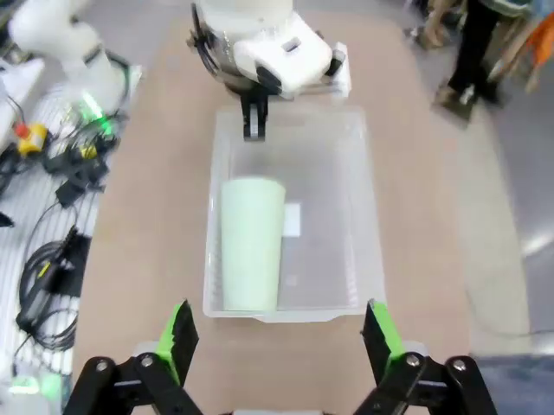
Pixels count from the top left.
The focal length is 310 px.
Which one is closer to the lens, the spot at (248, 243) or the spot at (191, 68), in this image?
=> The spot at (248, 243).
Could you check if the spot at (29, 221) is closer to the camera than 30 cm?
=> No.
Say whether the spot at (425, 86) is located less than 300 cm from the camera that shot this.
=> Yes.
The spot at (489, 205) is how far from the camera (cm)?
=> Roughly 142.1 cm.
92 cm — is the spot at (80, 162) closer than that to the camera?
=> Yes.
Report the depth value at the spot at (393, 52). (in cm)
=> Roughly 60.9 cm.
